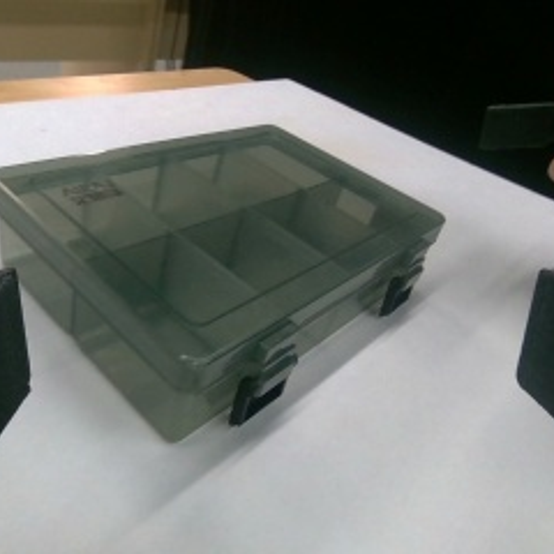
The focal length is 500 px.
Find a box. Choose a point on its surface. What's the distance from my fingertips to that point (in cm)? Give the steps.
Where the fingertips would meet: pixel (263, 286), depth ≈ 11.2 cm
Box: pixel (199, 248), depth ≈ 20.7 cm
Forward = object depth - fingertip depth = 20.7 - 11.2 = 9.5 cm
Right of the fingertips ≈ -1.8 cm
Down from the fingertips ≈ -1.4 cm
Total distance = sqrt(forward^2 + right^2 + down^2) = sqrt(9.5^2 + (-1.8)^2 + (-1.4)^2) = 9.8 cm
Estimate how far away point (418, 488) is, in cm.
18.9
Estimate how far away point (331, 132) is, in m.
0.502
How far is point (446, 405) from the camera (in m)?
0.227
